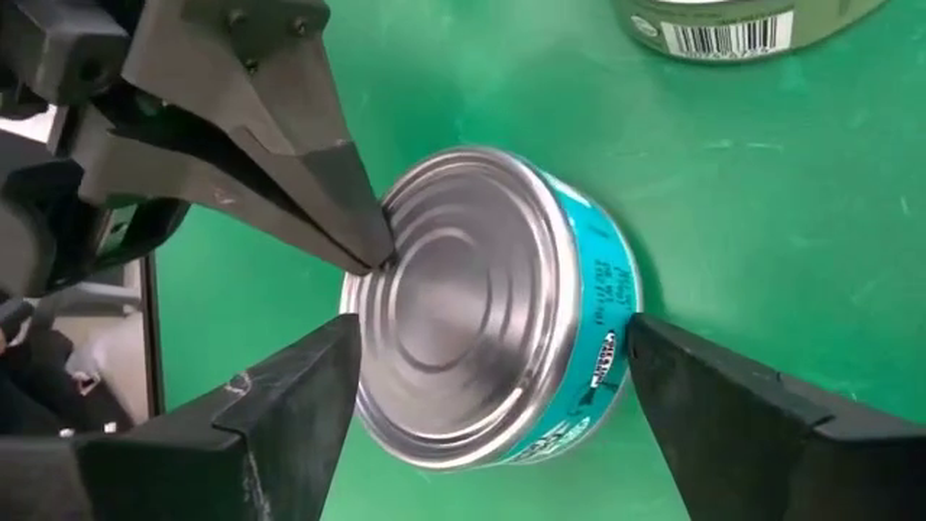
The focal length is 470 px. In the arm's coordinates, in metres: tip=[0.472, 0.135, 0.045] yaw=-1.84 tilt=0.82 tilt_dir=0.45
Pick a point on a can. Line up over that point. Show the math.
Can: at (478, 348)
Spot straight below the gripper: (506, 338)
Gap right in the picture ~ -0.006 m
Gap up in the picture ~ -0.003 m
Picture right, in the arm's axes = (cos(yaw), sin(yaw)) = (cos(-1.84), sin(-1.84)) = (-0.266, -0.964)
Picture up, in the arm's axes = (-sin(yaw), cos(yaw)) = (0.964, -0.266)
Move = gap right * picture right + gap up * picture up = -0.006 * (-0.266, -0.964) + (-0.003) * (0.964, -0.266) = (-0.001, 0.007) m
New position = tip + move = (0.472, 0.135) + (-0.001, 0.007) = (0.471, 0.142) m
Length of the move = sqrt((-0.001)**2 + 0.007**2) = 0.007 m
Lined up to begin with (within 0.02 m)? 0.007 < 0.02, so yes
